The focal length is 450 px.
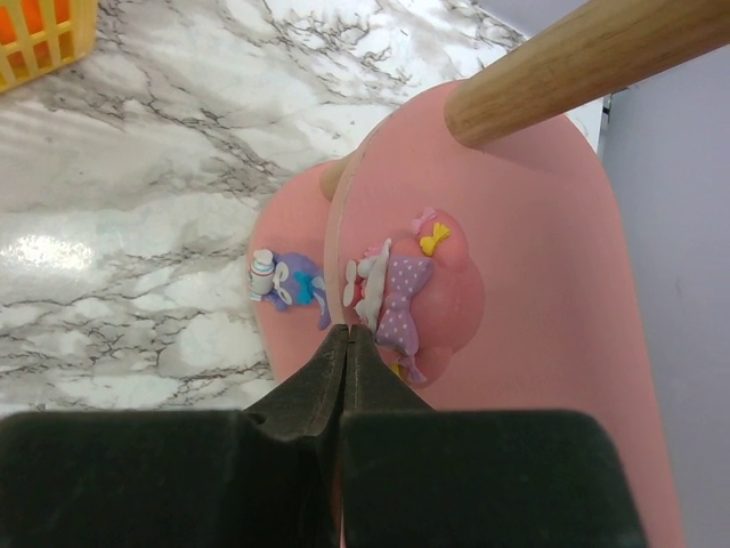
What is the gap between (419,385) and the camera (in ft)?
0.620

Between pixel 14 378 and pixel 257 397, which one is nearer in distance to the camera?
pixel 14 378

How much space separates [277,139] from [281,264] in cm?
12.8

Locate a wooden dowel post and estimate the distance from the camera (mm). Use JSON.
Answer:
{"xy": [570, 63], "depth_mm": 142}

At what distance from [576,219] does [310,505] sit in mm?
218

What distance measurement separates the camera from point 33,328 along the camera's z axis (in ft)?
0.970

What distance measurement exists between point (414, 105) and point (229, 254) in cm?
20.8

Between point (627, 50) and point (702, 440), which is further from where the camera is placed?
point (702, 440)

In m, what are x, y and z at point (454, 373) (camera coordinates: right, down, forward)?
(0.038, 0.043, 0.199)

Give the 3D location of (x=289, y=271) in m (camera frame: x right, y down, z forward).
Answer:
(-0.051, -0.003, 0.291)

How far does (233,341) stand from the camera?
35.1 cm

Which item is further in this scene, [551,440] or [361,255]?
[361,255]

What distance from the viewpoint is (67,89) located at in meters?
0.306

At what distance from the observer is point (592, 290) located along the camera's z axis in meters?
0.236

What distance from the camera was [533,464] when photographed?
32mm

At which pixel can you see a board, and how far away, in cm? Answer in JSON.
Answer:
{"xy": [536, 284], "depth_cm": 22.1}

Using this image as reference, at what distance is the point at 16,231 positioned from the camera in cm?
29.2

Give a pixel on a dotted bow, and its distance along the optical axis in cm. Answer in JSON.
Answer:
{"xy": [416, 284], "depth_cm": 17.5}

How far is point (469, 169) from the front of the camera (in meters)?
0.207

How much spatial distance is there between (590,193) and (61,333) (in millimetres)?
346
